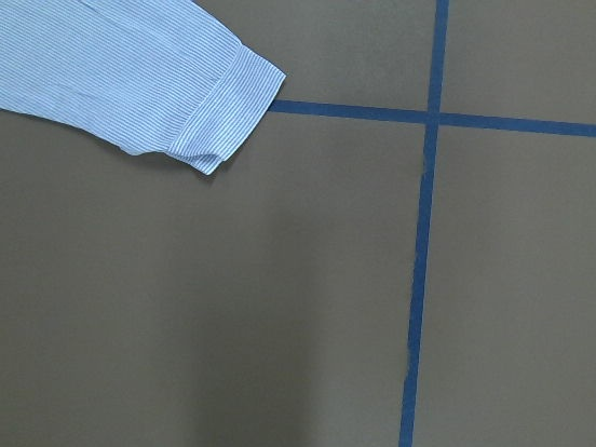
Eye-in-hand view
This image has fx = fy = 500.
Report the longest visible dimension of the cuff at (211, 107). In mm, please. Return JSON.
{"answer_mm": 103}
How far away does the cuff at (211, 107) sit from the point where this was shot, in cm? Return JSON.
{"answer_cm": 39.4}
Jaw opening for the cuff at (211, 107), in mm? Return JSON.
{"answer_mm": 44}
